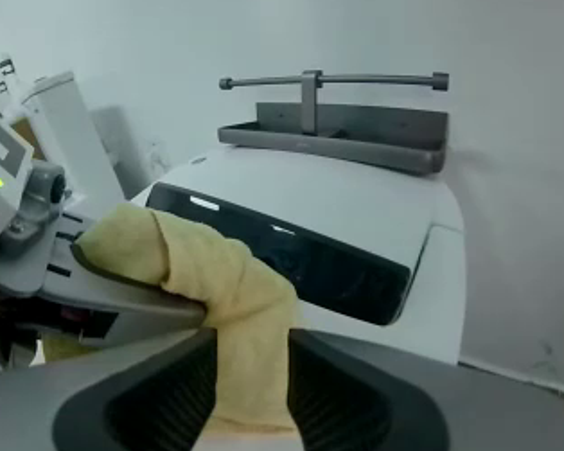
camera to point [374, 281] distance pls 179 millimeters
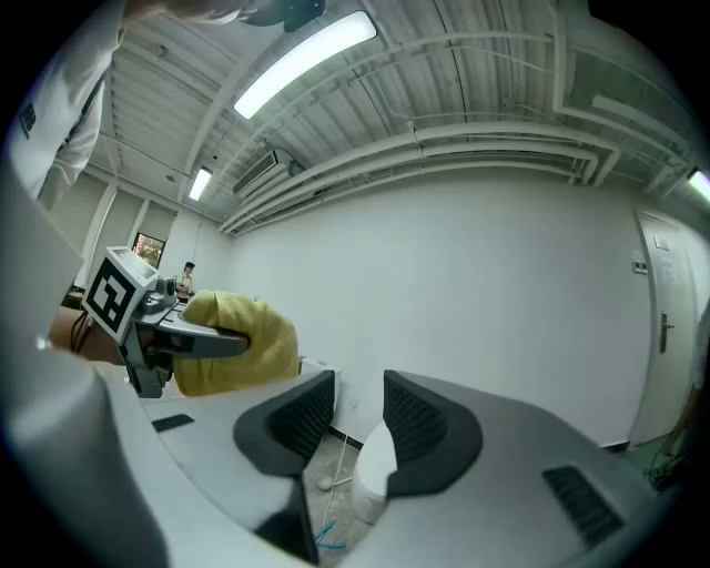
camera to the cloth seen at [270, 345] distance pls 199 millimeters
